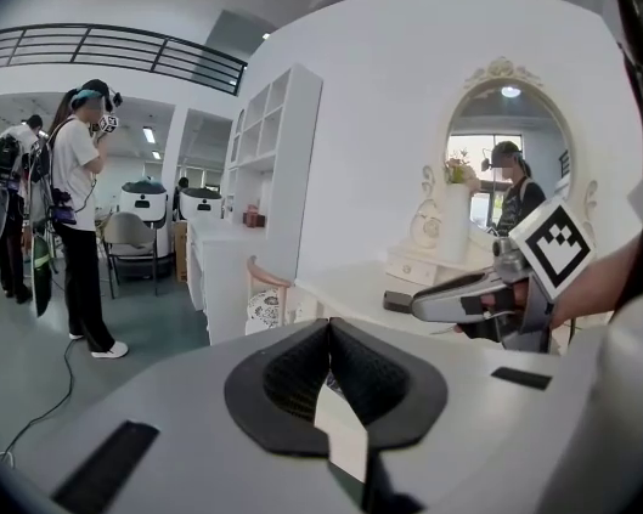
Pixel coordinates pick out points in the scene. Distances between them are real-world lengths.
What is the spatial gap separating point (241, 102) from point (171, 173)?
156.2cm

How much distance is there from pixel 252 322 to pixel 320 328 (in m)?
0.28

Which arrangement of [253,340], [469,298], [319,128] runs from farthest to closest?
[319,128], [469,298], [253,340]

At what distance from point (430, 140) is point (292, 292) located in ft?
2.67

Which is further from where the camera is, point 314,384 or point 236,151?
point 236,151

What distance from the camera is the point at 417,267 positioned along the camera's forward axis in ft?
1.78

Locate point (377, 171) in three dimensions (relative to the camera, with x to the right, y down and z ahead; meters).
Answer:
(0.256, -0.388, 0.758)

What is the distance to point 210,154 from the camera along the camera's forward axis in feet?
9.39

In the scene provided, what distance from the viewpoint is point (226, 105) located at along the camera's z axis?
2238mm

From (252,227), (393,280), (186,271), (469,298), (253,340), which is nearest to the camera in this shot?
(253,340)

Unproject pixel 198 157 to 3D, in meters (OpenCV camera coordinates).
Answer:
(-2.314, -1.788, 2.748)

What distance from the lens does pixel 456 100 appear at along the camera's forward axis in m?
0.43

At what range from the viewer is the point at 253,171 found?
57.65 inches

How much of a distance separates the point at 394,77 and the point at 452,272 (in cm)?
93.7

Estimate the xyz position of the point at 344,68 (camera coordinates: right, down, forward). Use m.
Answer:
(0.138, -1.194, 0.806)

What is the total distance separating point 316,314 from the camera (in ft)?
1.62

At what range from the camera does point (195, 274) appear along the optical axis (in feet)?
4.49

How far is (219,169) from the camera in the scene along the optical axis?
9.897ft

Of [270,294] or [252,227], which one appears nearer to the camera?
[270,294]

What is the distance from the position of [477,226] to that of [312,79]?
1.31 m

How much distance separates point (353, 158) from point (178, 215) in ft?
7.32

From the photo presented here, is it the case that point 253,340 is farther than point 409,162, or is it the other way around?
point 409,162

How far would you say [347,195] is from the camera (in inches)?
35.59
